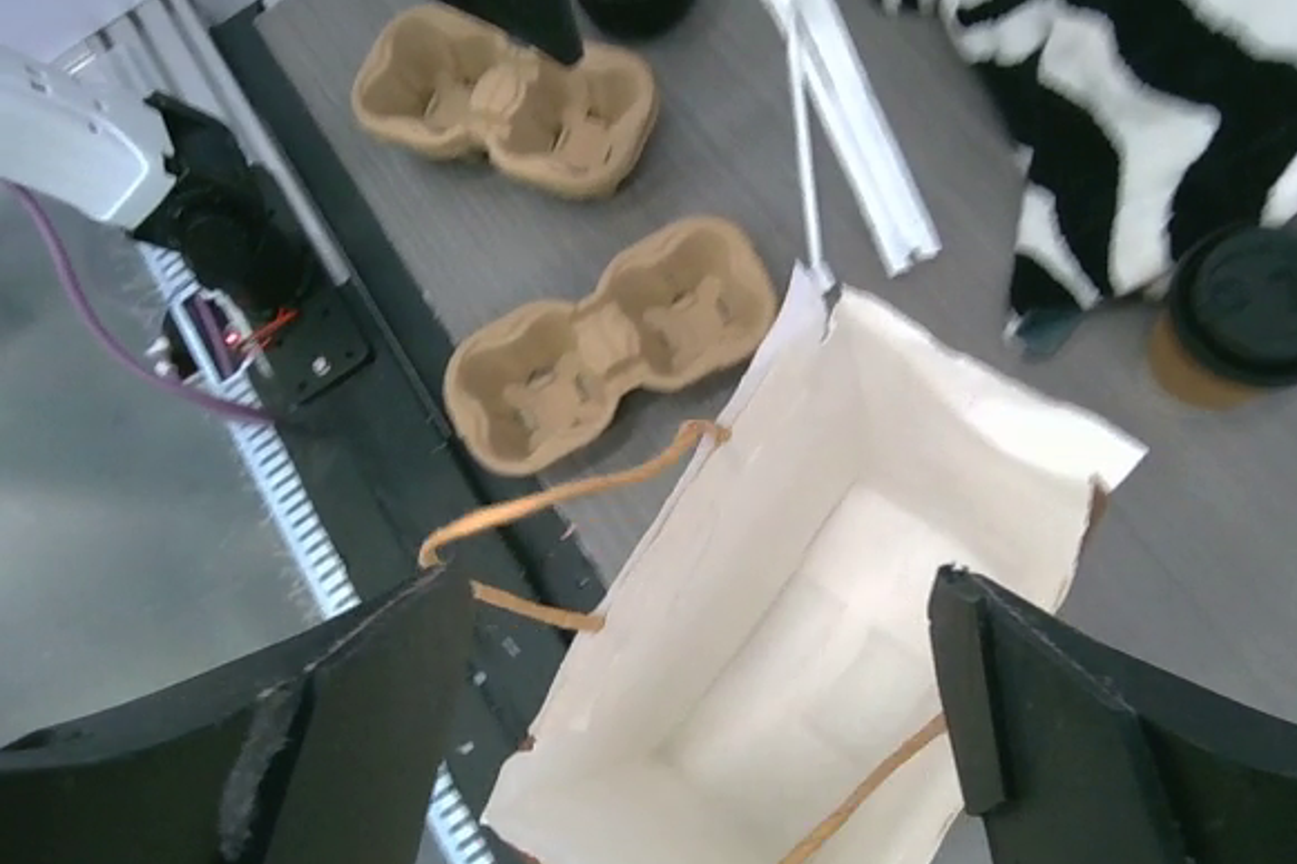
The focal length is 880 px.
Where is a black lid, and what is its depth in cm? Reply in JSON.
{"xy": [1262, 298], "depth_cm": 43.4}
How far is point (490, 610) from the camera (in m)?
0.56
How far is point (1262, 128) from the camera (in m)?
0.45
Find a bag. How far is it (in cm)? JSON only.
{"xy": [731, 789], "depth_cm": 51.5}
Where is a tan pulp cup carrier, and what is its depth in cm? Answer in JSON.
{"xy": [443, 90], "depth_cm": 64.2}
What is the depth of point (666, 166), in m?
0.62
